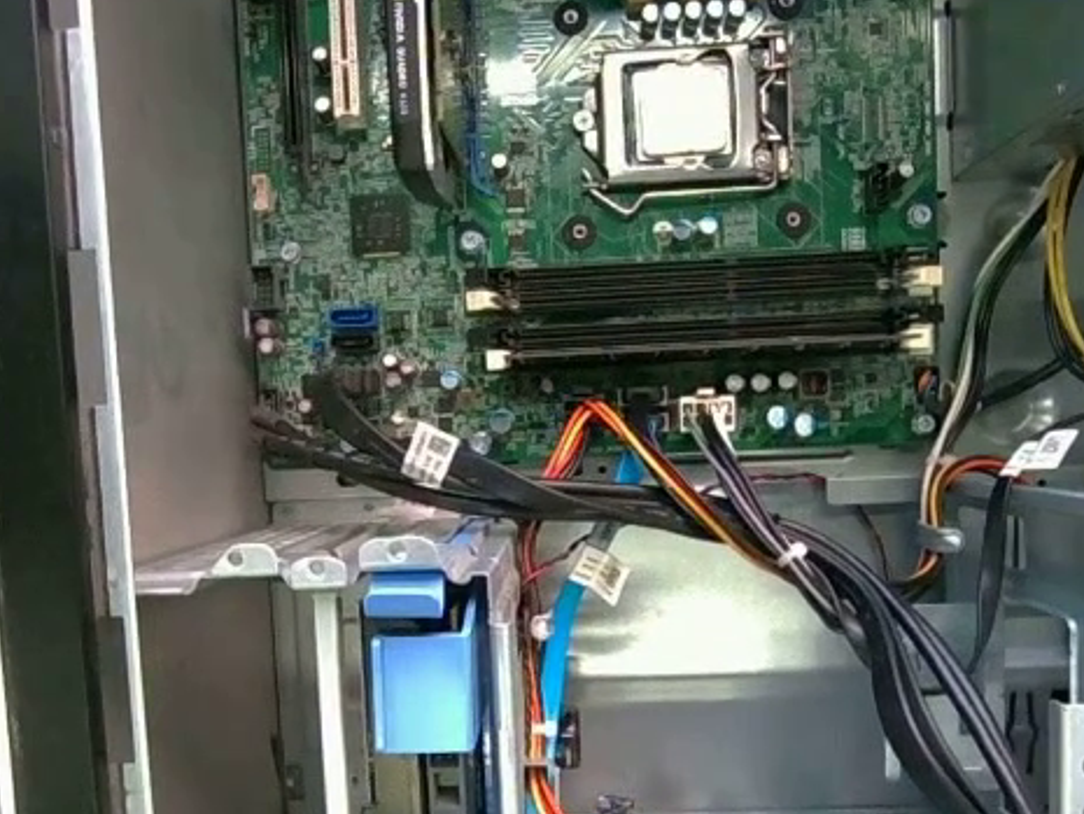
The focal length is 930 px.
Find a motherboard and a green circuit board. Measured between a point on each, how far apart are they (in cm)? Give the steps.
Motherboard: at (567, 166), depth: about 32.8 cm
Green circuit board: at (346, 241), depth: about 33.4 cm
Offset across the image: about 8.4 cm
Depth offset = 33.4 - 32.8 = 0.6 cm
Straight-line distance = sqrt(offset across the image^2 + depth offset^2) = sqrt(8.4^2 + 0.6^2) = 8.4 cm
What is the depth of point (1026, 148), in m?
0.291
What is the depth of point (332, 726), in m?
0.205
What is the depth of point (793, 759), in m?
0.354
